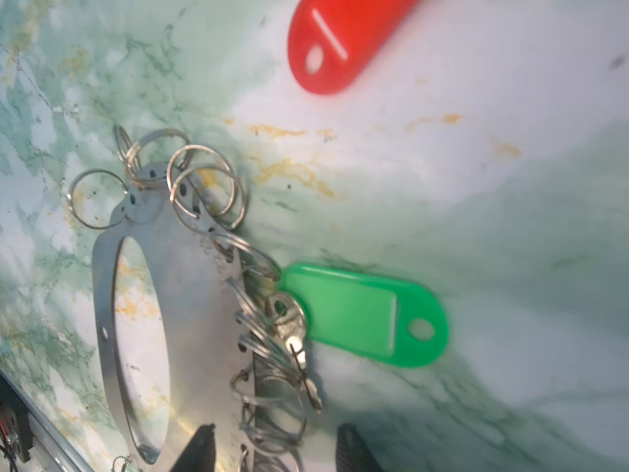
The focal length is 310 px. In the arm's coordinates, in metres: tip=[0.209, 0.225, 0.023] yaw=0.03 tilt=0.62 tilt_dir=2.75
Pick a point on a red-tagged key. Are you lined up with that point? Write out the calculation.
Red-tagged key: at (340, 31)
Going straight down, the gripper lands at: (294, 413)
Gap right in the picture ≈ 0.014 m
Gap up in the picture ≈ 0.103 m
Picture right, in the arm's axes = (cos(yaw), sin(yaw)) = (cos(0.03), sin(0.03)) = (1.000, 0.030)
Picture up, in the arm's axes = (-sin(yaw), cos(yaw)) = (-0.030, 1.000)
Move = gap right × picture right + gap up × picture up = 0.014 × (1.000, 0.030) + 0.103 × (-0.030, 1.000) = (0.011, 0.103) m
Goal = tip + move = (0.209, 0.225) + (0.011, 0.103) = (0.220, 0.328) m
Length of the move = √(0.011² + 0.103²) = 0.104 m
Lined up (within 0.02 m)? 0.104 ≥ 0.02, so no
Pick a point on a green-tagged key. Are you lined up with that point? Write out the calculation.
Green-tagged key: at (376, 316)
Going straight down, the gripper lands at: (294, 413)
Gap right in the picture ≈ 0.026 m
Gap up in the picture ≈ 0.040 m
Picture right, in the arm's axes = (cos(yaw), sin(yaw)) = (cos(0.03), sin(0.03)) = (1.000, 0.030)
Picture up, in the arm's axes = (-sin(yaw), cos(yaw)) = (-0.030, 1.000)
Move = gap right × picture right + gap up × picture up = 0.026 × (1.000, 0.030) + 0.040 × (-0.030, 1.000) = (0.025, 0.041) m
Goal = tip + move = (0.209, 0.225) + (0.025, 0.041) = (0.234, 0.266) m
Length of the move = √(0.025² + 0.041²) = 0.048 m
Lined up (within 0.02 m)? 0.048 ≥ 0.02, so no
